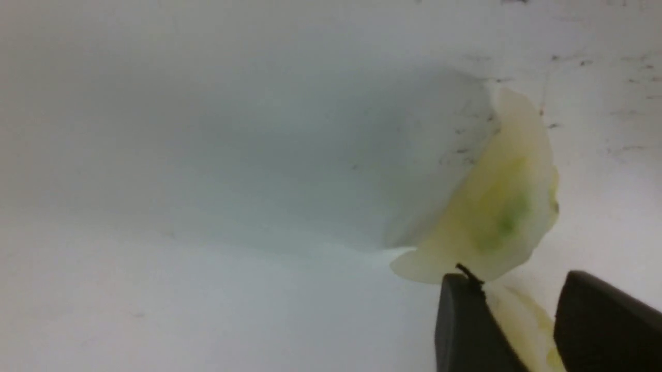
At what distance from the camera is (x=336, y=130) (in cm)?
13.3

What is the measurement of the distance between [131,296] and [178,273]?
0.058ft

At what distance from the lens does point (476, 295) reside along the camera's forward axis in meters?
0.10

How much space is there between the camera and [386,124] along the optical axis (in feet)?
0.44

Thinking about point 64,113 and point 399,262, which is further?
point 399,262

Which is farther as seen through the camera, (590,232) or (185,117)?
(590,232)

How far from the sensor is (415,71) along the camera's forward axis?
0.13m

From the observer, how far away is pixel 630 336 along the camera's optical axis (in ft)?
0.30

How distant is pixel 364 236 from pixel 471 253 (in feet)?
0.11

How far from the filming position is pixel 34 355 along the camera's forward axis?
0.516 ft

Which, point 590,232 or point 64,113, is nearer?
point 64,113

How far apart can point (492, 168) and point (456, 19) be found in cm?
4.3

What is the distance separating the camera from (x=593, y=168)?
14.2 cm

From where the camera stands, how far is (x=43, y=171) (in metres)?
0.13

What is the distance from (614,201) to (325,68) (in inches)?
3.92

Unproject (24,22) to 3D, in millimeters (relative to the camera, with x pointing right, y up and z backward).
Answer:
(-78, 43, -118)

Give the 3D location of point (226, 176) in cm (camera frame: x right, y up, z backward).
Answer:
(-3.1, 0.5, -13.7)

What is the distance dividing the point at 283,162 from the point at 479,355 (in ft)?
0.25

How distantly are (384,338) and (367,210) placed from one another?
0.163 ft

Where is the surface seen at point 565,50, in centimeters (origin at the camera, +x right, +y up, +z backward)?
(6.3, 3.8, -12.8)

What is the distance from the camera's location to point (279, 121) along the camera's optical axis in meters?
0.13
